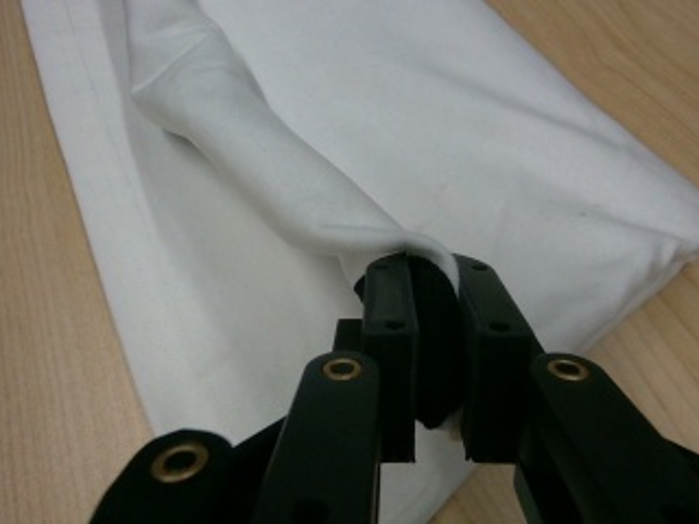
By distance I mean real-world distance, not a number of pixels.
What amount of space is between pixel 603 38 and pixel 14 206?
0.277 meters

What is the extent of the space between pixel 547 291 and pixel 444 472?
69mm

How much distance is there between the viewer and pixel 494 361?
7.5 centimetres

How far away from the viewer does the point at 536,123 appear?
186 millimetres

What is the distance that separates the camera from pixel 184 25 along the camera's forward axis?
18.7 cm

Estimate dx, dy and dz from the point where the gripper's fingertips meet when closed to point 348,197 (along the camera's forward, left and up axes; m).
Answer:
(0.018, 0.017, 0.026)

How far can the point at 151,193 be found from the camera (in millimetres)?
183

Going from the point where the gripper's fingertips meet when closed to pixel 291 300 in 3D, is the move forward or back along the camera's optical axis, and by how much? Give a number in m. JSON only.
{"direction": "forward", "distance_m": 0.045}

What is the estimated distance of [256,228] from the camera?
0.563 ft

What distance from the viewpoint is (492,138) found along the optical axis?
18.5cm

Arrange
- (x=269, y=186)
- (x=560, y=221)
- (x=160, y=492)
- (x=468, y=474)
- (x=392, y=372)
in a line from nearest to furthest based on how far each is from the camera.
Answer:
1. (x=160, y=492)
2. (x=392, y=372)
3. (x=468, y=474)
4. (x=269, y=186)
5. (x=560, y=221)

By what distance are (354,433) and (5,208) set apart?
18.4 cm

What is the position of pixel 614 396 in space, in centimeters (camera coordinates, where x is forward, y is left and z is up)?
(6.3, -3.7, -1.9)

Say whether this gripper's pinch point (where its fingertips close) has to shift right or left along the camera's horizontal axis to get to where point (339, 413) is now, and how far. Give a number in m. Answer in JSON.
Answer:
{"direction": "left", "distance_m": 0.018}

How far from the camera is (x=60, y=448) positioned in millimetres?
139

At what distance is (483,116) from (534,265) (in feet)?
0.228

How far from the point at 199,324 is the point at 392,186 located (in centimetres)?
8.4

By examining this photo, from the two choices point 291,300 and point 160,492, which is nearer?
point 160,492

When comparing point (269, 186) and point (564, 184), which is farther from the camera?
point (564, 184)

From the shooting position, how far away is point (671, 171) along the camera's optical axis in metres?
0.177

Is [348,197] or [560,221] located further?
[560,221]

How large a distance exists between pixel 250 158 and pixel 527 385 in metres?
0.107

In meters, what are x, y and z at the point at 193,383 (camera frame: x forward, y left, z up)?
(0.146, 0.047, -0.037)

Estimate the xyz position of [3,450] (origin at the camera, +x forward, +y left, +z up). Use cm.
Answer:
(14.0, 9.7, -5.3)

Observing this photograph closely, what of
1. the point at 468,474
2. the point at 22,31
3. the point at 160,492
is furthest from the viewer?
the point at 22,31

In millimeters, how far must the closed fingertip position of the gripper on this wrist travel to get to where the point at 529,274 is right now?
64

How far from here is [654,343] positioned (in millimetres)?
151
